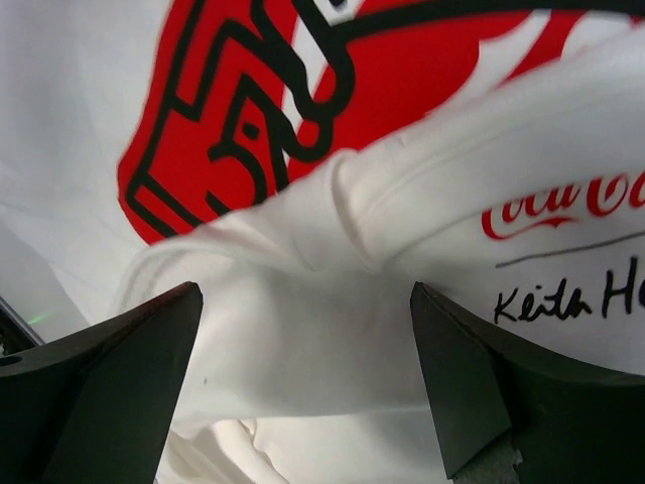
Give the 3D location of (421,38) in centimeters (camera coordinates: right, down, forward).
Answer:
(3.0, -6.3, 11.8)

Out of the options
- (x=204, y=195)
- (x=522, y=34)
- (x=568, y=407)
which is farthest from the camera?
(x=204, y=195)

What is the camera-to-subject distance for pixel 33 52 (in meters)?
0.225

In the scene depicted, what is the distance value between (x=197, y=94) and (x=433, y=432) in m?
0.175

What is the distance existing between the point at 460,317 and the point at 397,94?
0.238ft

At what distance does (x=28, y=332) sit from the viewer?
376 mm

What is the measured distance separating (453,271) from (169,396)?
0.100m

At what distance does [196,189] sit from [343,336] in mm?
99

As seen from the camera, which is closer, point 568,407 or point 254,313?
point 568,407

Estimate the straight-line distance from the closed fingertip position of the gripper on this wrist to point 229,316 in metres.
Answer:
0.056

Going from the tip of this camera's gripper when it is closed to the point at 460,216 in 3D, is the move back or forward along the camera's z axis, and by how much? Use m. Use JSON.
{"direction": "back", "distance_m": 0.023}

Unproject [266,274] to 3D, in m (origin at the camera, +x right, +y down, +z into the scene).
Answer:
(-0.025, 0.012, 0.176)

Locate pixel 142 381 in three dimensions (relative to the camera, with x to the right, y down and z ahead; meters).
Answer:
(-0.047, 0.035, 0.101)

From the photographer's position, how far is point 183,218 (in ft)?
0.662

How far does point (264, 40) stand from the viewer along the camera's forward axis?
0.146m

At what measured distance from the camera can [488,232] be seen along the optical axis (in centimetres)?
12.5

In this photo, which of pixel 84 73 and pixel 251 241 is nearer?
pixel 251 241

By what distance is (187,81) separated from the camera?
171 millimetres

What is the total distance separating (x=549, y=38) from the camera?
102 mm

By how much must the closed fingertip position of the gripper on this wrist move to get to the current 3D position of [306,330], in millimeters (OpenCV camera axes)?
(-1, 20, 29)

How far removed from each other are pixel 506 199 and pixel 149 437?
0.122 meters

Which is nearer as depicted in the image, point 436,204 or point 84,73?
point 436,204

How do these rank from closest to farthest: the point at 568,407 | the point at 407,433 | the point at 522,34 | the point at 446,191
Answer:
the point at 568,407, the point at 522,34, the point at 446,191, the point at 407,433

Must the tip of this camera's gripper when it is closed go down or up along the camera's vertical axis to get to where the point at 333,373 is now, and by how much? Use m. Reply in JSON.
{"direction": "down", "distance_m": 0.040}

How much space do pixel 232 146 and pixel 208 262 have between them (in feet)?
0.179

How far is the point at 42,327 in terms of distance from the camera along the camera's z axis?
0.352m

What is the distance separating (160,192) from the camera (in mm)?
205
